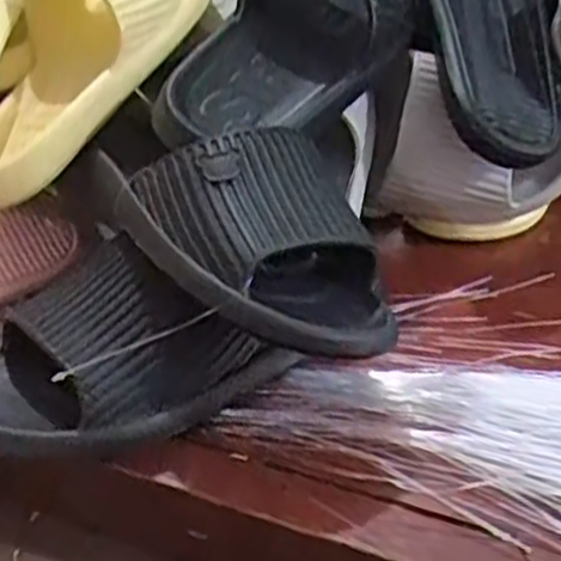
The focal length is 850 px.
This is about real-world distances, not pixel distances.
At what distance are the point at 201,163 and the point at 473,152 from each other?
0.219m

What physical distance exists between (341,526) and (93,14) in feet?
1.112

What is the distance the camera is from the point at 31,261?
1.818 ft

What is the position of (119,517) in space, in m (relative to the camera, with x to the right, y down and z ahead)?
(-0.093, 0.137, 0.488)

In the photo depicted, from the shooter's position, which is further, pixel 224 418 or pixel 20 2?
pixel 20 2

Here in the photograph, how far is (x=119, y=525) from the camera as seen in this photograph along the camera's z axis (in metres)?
0.487

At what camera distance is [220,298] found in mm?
417

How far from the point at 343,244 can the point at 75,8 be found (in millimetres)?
237

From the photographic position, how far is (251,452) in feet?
1.492

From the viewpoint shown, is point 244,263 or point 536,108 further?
point 536,108

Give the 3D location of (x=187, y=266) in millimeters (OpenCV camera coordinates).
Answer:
(-47, -7, 431)

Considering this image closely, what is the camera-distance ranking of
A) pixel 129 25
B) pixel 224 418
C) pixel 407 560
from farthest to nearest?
pixel 129 25
pixel 224 418
pixel 407 560

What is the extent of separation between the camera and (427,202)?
63.0 cm

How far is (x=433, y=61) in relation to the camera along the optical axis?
0.582m

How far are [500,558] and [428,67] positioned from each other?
333 mm

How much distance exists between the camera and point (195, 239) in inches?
17.04

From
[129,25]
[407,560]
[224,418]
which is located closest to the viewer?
[407,560]

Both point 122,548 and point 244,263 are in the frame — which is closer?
point 244,263

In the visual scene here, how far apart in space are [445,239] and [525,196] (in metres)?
0.069

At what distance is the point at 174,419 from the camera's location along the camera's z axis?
0.455 meters

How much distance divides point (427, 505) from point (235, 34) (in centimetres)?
30.9

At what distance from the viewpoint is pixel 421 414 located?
1.514 feet

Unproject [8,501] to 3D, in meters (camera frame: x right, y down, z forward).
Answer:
(-0.164, 0.134, 0.513)
